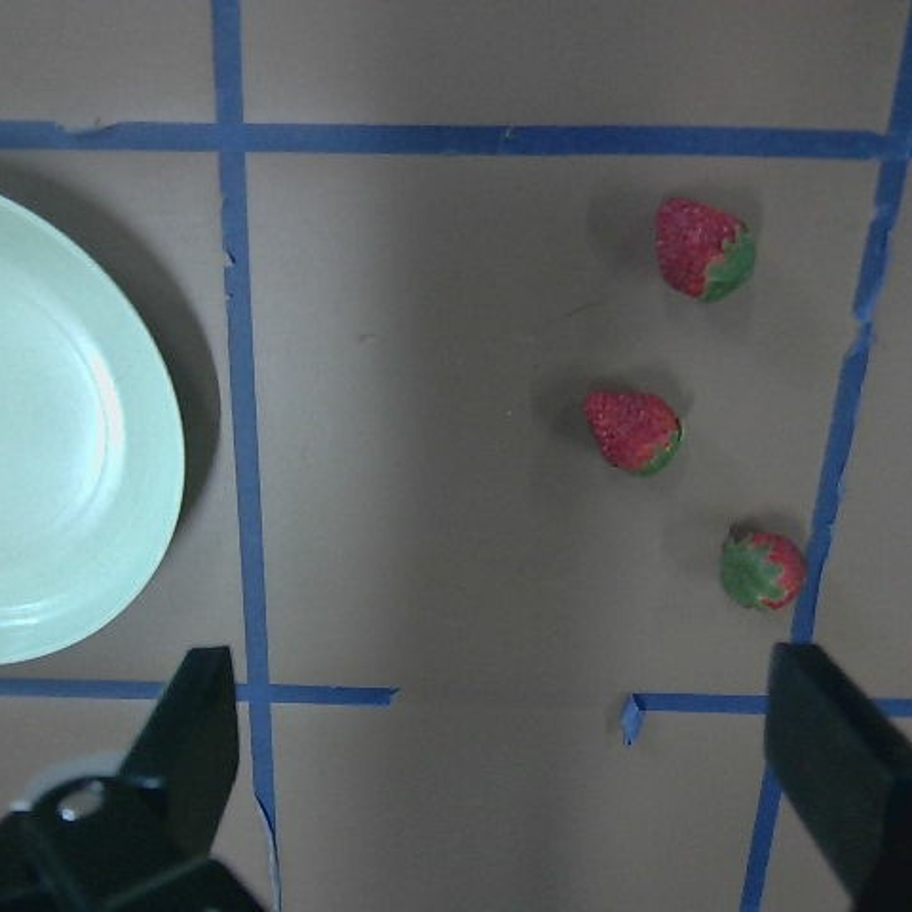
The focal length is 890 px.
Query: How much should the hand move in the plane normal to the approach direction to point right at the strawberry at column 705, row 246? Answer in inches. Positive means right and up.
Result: (3.0, 3.1)
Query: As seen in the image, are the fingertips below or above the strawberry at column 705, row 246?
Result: below
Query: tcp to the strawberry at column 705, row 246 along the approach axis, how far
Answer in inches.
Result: 6.4
